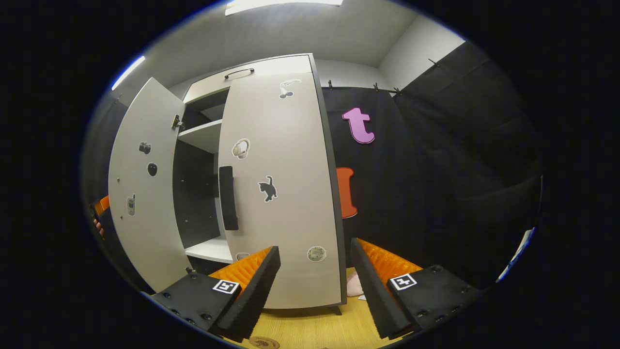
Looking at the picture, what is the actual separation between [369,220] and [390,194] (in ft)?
0.68

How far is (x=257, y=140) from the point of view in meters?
0.34

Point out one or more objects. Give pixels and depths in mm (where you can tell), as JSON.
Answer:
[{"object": "shelf", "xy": [198, 136], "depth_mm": 423}, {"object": "wooden floor", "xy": [310, 329]}]

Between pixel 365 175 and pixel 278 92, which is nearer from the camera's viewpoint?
pixel 278 92

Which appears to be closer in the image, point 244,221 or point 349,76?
point 244,221

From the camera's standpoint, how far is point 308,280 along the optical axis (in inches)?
11.76

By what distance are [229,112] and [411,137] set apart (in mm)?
1032

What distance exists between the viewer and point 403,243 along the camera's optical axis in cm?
76.8

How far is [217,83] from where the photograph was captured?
15.27 inches

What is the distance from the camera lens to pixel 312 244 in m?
0.31

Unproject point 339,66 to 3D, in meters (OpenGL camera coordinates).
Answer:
(0.391, 1.742, -1.579)

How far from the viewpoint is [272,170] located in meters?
0.33

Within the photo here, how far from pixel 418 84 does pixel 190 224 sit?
156.6 centimetres

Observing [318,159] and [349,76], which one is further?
[349,76]

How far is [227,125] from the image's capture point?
34.5 centimetres

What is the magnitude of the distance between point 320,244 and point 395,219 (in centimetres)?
68.9

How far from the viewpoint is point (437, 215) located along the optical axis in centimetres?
67.2

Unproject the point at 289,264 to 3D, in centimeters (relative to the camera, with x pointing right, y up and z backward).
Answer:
(-4.8, -22.3, -30.3)
